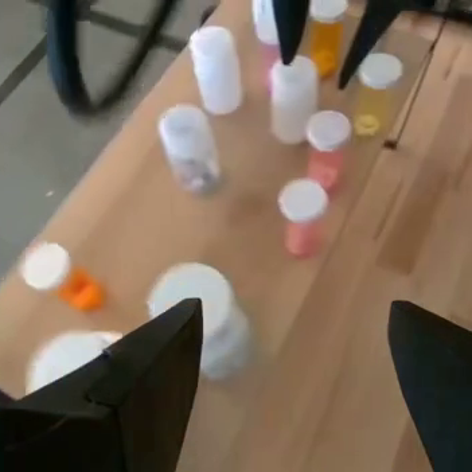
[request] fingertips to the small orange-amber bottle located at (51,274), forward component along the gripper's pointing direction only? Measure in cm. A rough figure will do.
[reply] Around 12 cm forward.
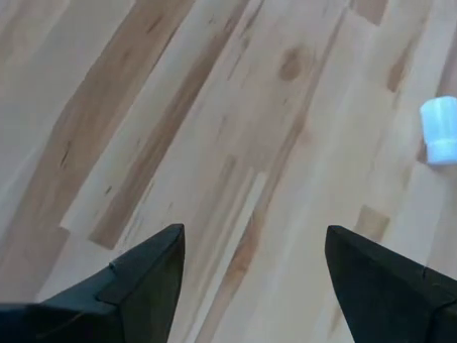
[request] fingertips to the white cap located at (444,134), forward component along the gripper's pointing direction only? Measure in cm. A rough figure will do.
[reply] Around 21 cm forward.
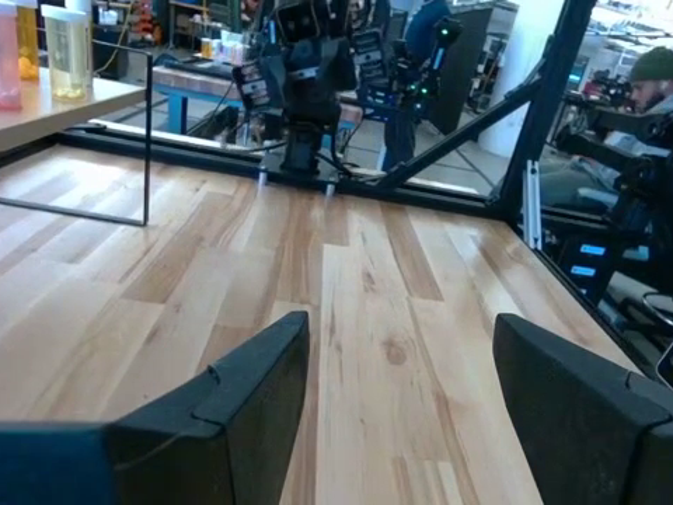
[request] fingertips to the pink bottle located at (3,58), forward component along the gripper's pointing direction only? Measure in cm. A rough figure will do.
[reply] Around 20 cm forward.
